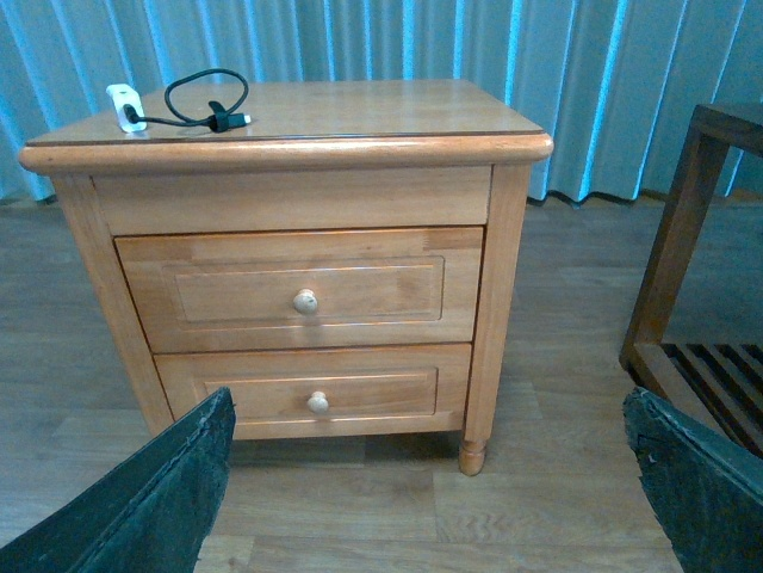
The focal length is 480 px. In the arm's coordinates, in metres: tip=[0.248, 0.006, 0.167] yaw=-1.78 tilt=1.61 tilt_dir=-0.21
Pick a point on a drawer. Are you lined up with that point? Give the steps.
Drawer: pixel (210, 293)
Going straight down, the gripper lands: below the picture
Gap right in the picture ≈ -0.199 m
Gap up in the picture ≈ 0.368 m
Picture right, in the arm's axes = (cos(yaw), sin(yaw)) = (cos(-1.78), sin(-1.78)) = (-0.208, -0.978)
Picture up, in the arm's axes = (-sin(yaw), cos(yaw)) = (0.978, -0.208)
Move = gap right × picture right + gap up × picture up = -0.199 × (-0.208, -0.978) + 0.368 × (0.978, -0.208) = (0.401, 0.118) m
Target = tip + move = (0.248, 0.006) + (0.401, 0.118) = (0.649, 0.124) m
Distance to move = √(0.401² + 0.118²) = 0.418 m
Lined up (within 0.02 m)? 0.418 ≥ 0.02, so no
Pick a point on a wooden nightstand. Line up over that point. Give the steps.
Wooden nightstand: pixel (311, 259)
Going straight down, the gripper lands: below the picture
Gap right in the picture ≈ -0.087 m
Gap up in the picture ≈ 0.371 m
Picture right, in the arm's axes = (cos(yaw), sin(yaw)) = (cos(-1.78), sin(-1.78)) = (-0.208, -0.978)
Picture up, in the arm's axes = (-sin(yaw), cos(yaw)) = (0.978, -0.208)
Move = gap right × picture right + gap up × picture up = -0.087 × (-0.208, -0.978) + 0.371 × (0.978, -0.208) = (0.381, 0.008) m
Target = tip + move = (0.248, 0.006) + (0.381, 0.008) = (0.629, 0.014) m
Distance to move = √(0.381² + 0.008²) = 0.381 m
Lined up already (within 0.02 m)? 0.381 ≥ 0.02, so no
